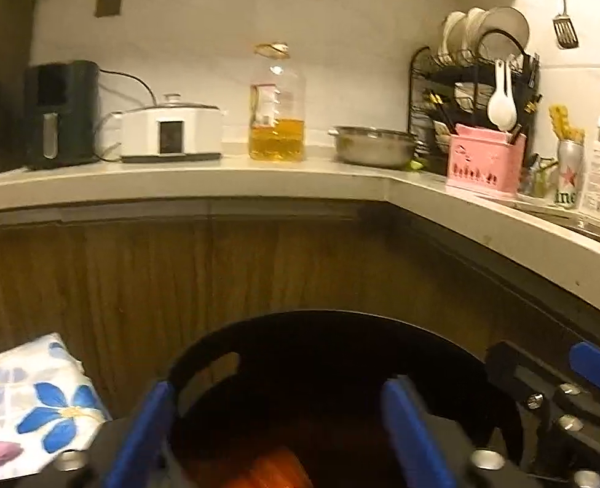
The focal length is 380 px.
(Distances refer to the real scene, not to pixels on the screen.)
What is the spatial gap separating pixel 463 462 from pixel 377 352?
0.250m

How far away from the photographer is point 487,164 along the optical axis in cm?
68.1

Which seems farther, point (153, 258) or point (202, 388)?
point (153, 258)

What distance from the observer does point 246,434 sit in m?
0.295

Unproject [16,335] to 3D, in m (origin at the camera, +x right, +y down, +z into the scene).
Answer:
(-0.620, 0.181, 0.646)

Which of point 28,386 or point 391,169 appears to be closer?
point 28,386

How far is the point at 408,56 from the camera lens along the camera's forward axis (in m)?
1.246

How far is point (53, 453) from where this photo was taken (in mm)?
219

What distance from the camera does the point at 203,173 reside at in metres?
0.651

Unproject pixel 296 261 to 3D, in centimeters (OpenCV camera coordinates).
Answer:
(-0.8, 3.4, 75.7)

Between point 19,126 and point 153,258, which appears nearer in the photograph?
point 153,258

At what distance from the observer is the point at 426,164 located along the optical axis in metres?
1.241

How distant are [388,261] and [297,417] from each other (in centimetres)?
50.9

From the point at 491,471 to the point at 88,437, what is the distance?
30.3 cm

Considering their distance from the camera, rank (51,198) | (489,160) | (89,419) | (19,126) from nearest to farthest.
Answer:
(89,419)
(51,198)
(489,160)
(19,126)

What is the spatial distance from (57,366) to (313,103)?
3.677 feet

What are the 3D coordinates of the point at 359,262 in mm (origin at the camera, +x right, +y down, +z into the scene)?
(126, 37, 790)

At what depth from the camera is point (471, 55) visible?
0.920 metres

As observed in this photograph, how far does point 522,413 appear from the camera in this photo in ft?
0.621

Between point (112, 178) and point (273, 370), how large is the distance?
49.0cm

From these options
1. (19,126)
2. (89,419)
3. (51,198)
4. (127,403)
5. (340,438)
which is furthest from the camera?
(19,126)

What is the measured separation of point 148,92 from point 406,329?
111.3 cm

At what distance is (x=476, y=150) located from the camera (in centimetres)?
69.8
